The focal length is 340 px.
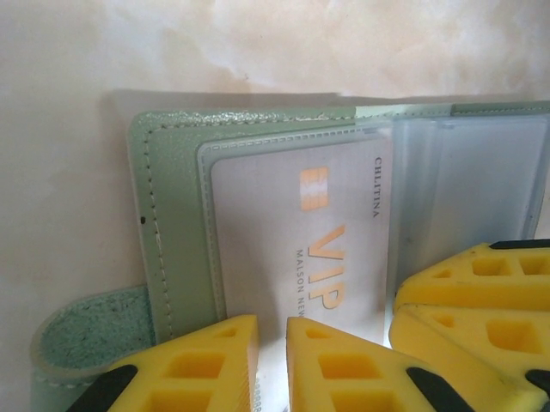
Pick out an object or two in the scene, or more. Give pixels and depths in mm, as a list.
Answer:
- pale VIP card [292, 249]: 92 mm
- card holder [172, 215]: 77 mm

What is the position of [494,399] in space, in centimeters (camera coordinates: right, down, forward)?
(4.9, 4.2, 7.3)

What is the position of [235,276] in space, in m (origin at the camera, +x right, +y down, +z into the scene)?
(-0.008, 0.017, 0.086)

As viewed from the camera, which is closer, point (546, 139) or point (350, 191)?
point (350, 191)

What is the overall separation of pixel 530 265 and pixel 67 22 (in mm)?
138

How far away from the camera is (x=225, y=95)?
81 mm

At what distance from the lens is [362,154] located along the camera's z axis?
9.5cm

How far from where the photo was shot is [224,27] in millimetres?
77

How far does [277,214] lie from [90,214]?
43 millimetres

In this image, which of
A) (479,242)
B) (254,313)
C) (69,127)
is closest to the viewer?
(69,127)

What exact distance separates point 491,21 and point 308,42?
0.07 m

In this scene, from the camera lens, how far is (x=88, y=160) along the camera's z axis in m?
0.07

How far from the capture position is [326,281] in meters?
0.10

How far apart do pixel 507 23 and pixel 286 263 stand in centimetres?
11.5

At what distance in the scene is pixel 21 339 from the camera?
7.4cm

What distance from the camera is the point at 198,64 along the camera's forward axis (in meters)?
0.08

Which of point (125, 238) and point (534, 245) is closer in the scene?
point (125, 238)

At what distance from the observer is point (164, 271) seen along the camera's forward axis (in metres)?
0.08
